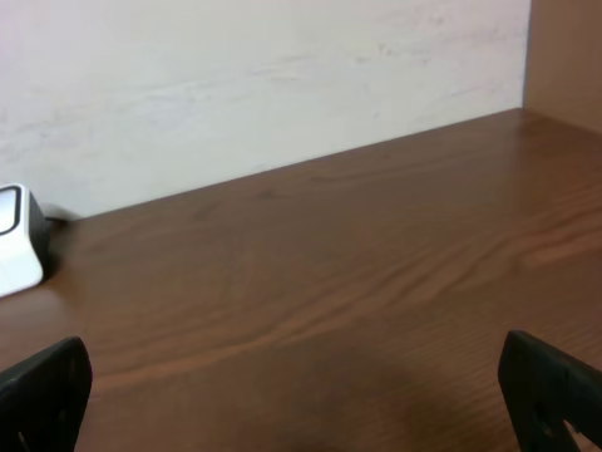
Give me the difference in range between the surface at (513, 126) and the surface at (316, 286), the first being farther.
0.258 meters
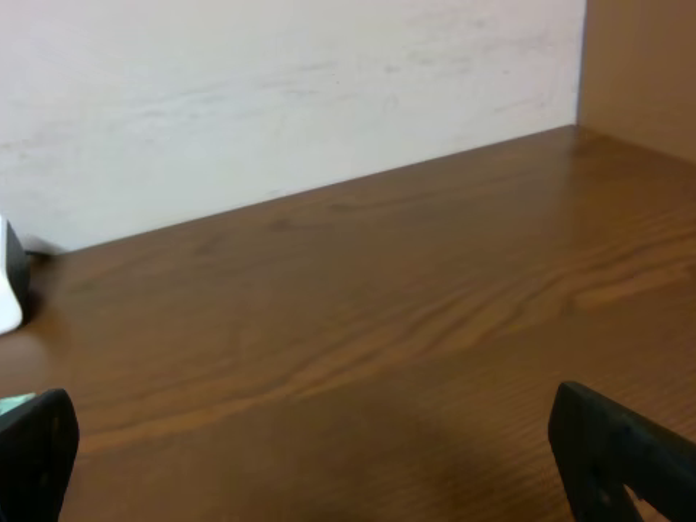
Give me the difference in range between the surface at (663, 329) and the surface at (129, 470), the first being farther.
0.060 meters
